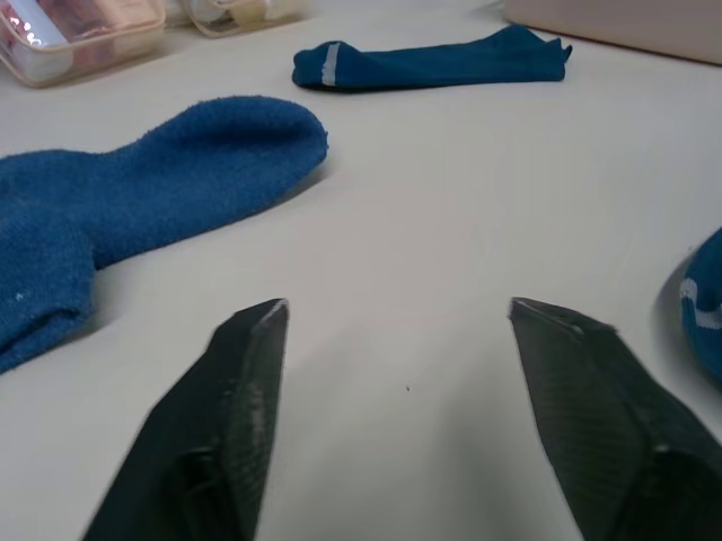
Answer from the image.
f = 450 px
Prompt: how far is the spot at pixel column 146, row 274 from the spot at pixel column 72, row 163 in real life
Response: Around 8.2 cm.

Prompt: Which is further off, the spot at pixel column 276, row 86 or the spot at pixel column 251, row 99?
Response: The spot at pixel column 276, row 86, it's more distant.

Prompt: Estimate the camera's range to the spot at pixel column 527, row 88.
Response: Roughly 30.6 cm from the viewpoint.

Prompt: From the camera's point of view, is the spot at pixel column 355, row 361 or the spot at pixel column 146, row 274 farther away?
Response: Farther: the spot at pixel column 146, row 274

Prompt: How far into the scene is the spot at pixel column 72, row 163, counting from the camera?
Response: It's 21.1 cm away.

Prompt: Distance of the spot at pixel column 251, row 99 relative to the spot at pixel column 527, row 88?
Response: I get 19.5 cm.

